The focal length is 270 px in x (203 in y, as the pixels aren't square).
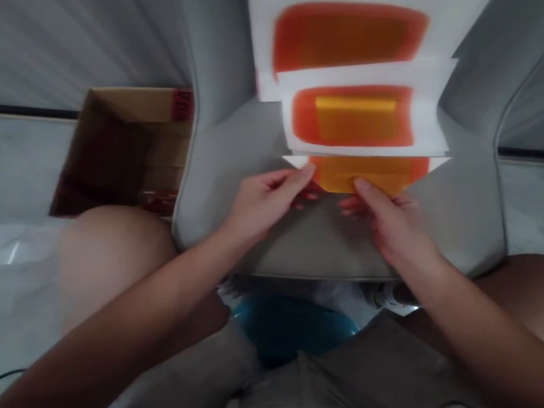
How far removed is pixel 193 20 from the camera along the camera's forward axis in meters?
0.290

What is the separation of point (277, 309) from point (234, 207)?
53.0 cm

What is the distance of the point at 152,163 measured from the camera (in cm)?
89.4

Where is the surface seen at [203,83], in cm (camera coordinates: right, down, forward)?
(-9.0, -21.2, 35.3)

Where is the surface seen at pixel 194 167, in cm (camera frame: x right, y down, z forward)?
(-11.0, -7.1, 39.3)

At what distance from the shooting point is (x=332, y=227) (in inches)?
13.79

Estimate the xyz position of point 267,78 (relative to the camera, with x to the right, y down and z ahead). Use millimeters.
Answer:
(-7, -236, 370)

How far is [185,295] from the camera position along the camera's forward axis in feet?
0.902

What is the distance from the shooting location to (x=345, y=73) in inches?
13.77

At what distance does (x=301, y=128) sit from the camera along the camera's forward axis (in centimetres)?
38.2

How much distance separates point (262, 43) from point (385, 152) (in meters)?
0.243

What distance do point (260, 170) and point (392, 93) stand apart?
0.802ft

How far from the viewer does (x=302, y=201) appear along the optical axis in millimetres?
356

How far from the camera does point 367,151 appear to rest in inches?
14.38

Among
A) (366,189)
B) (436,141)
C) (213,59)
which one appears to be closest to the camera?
(366,189)

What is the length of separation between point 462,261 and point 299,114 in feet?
1.155

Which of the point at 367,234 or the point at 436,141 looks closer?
the point at 367,234

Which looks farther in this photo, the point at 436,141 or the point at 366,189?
the point at 436,141

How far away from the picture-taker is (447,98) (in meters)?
0.359

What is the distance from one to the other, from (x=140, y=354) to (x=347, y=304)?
24.60 inches

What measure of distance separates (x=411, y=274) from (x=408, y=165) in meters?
0.150

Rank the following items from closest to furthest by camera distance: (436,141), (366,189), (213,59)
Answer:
(366,189), (213,59), (436,141)
